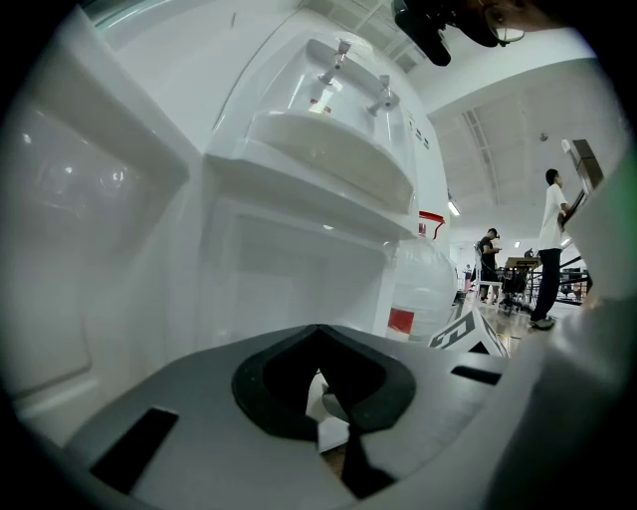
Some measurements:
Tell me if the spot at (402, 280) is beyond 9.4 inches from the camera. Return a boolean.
True
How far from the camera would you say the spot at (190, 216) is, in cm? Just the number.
9.5
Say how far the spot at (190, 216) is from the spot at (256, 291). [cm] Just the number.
22.1
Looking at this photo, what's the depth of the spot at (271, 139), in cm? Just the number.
10.3
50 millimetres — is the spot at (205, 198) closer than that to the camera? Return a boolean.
False
